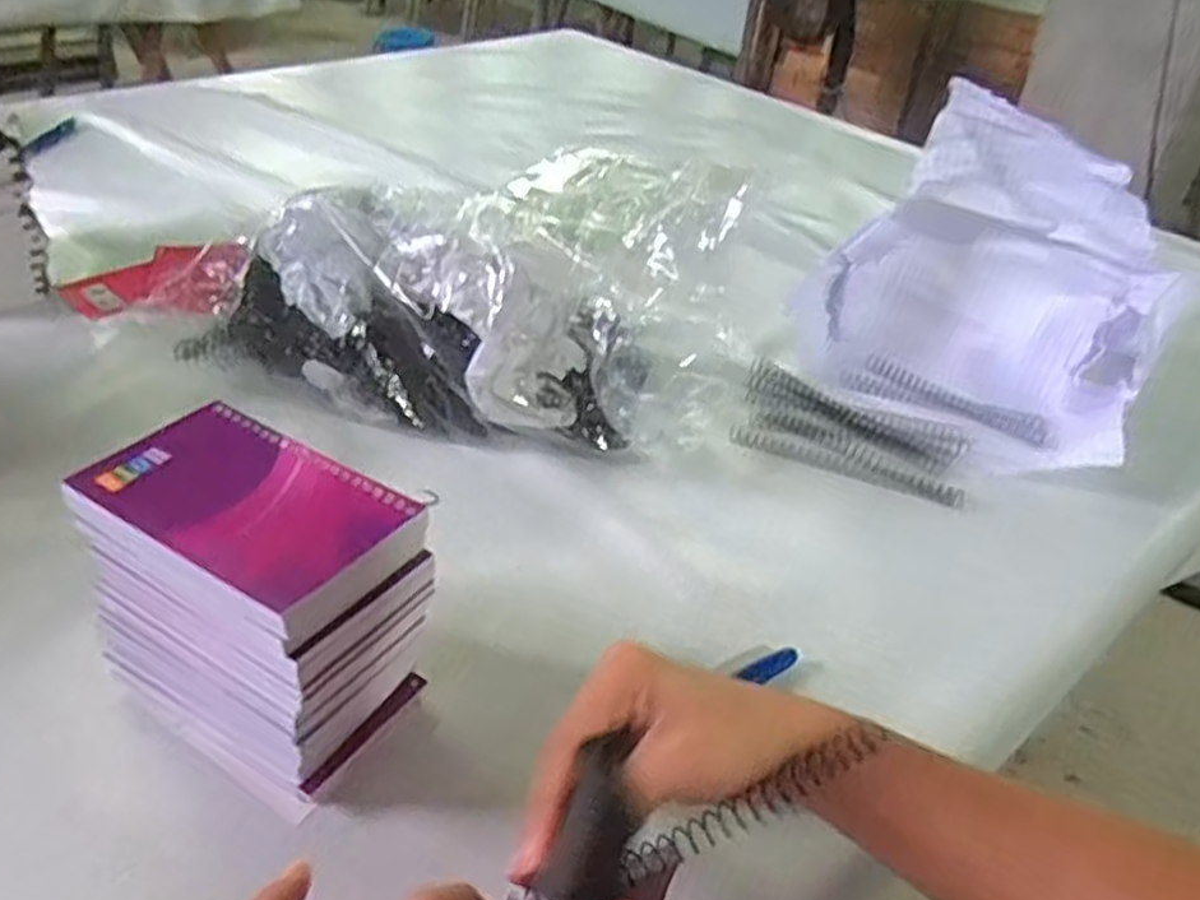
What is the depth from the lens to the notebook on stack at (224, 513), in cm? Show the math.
Edge pixels: (64, 481), (427, 524)
True size across the line of sight ~ 15.3 cm
Size in the image = sqrt((427 - 64)**2 + (524 - 481)**2) = 366 px
Focal length ~ 910 px
Depth = focal length * true size / size in the image = 910 * 15.3 / 366 = 38.0 cm
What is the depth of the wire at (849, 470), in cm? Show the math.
Edge pixels: (736, 431), (964, 498)
True size across the line of sight ~ 16.5 cm
Size in the image = sqrt((964 - 736)**2 + (498 - 431)**2) = 238 px
Depth = focal length * true size / size in the image = 910 * 16.5 / 238 = 63.1 cm
